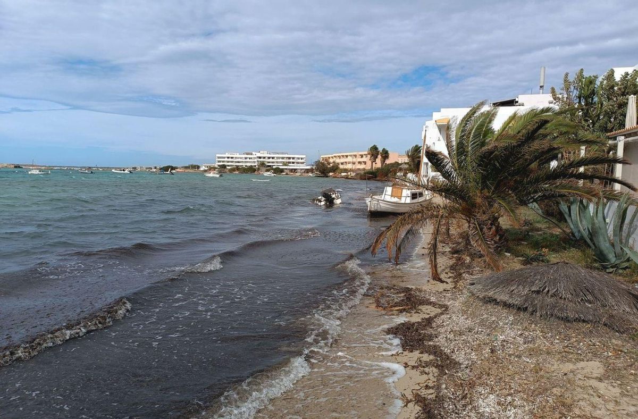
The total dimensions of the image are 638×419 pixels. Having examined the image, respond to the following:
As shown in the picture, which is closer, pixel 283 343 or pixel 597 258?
pixel 283 343

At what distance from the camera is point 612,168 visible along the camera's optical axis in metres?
12.3

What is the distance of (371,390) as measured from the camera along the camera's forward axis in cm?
496

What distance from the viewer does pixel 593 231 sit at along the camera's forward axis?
8492 mm

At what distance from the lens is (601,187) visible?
855 cm

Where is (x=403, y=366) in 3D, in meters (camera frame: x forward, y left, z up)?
(5.47, -1.17, -2.17)

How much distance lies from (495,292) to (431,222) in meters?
3.23

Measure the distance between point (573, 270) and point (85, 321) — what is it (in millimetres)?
8332

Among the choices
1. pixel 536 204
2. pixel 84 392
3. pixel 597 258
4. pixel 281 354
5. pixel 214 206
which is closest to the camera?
pixel 84 392

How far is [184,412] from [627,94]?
21.5 meters

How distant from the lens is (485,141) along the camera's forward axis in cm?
976

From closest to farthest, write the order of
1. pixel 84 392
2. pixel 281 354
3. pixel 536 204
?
pixel 84 392 → pixel 281 354 → pixel 536 204

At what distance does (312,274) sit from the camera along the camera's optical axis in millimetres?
11297

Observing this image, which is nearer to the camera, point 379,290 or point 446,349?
point 446,349

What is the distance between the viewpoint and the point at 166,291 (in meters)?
9.57

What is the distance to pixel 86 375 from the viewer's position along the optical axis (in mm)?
5551

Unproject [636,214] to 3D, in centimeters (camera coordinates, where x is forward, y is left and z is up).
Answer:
(807, -648, -9)

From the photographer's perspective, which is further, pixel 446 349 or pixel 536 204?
pixel 536 204

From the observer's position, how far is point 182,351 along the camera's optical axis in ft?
20.7

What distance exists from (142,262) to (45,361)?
694 centimetres

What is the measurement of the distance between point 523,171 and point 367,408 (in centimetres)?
709

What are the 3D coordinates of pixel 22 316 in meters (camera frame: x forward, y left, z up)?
(7.64, 5.73, -2.07)

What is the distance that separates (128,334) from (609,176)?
32.7 feet
